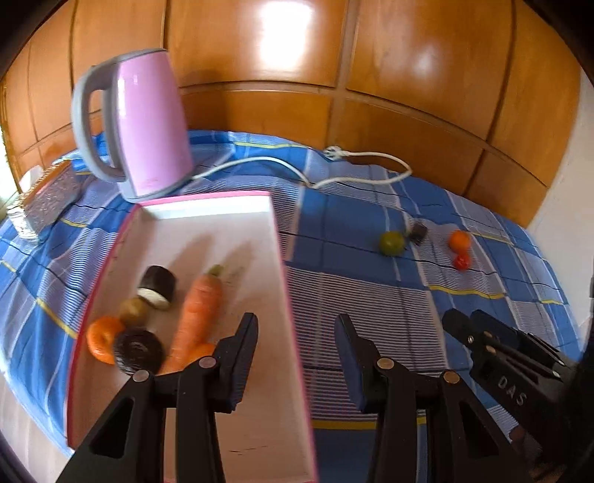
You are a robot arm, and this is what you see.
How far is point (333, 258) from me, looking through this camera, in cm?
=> 25.9
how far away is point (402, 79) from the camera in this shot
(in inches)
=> 12.2
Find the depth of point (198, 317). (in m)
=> 0.160
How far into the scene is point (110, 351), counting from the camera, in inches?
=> 4.8
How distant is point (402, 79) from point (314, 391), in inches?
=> 20.5
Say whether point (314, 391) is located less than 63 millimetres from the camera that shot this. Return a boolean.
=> false
